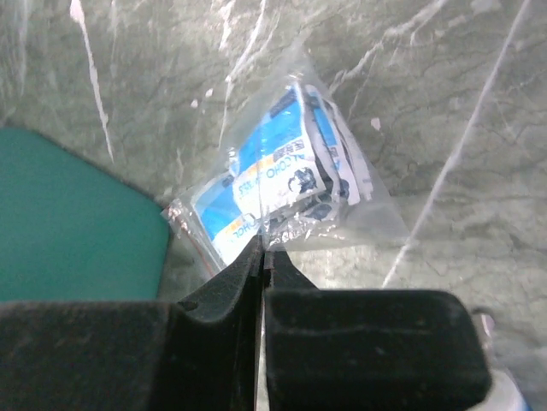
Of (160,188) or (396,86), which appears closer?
(396,86)

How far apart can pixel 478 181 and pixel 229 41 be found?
0.126 m

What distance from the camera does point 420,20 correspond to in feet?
0.415

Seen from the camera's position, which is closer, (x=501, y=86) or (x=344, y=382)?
(x=344, y=382)

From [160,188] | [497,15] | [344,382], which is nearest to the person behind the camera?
[344,382]

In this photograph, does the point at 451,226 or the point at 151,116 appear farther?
the point at 151,116

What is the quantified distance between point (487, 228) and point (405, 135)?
51mm

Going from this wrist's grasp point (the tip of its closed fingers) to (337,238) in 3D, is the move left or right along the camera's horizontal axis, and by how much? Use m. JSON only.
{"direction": "right", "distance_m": 0.030}

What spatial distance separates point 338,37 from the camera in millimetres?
139

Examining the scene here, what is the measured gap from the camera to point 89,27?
188 millimetres

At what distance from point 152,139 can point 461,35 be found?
0.159 metres

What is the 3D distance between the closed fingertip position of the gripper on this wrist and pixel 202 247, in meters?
0.064

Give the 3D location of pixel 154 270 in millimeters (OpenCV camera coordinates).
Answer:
(-77, 41, 204)

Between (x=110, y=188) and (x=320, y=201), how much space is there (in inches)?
5.10

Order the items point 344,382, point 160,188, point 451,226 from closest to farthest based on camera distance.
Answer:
point 344,382 → point 451,226 → point 160,188

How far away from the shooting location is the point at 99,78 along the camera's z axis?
0.641 feet

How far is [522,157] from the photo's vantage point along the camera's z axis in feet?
0.414

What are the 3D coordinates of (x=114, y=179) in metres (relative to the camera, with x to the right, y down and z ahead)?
(-0.103, -0.015, 0.208)

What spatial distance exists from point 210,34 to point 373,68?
0.080 meters

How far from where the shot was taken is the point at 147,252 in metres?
0.188

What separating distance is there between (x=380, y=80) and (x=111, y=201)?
0.152 metres

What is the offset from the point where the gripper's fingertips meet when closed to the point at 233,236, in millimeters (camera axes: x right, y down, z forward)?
(-20, 0, 21)

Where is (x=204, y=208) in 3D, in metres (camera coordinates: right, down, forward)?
(-0.041, 0.003, 0.183)

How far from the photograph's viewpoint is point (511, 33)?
117 millimetres

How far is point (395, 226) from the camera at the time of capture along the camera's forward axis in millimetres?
153

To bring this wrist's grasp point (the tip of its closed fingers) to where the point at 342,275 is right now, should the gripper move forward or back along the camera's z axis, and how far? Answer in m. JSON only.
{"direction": "forward", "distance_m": 0.021}

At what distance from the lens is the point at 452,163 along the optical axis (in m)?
0.136
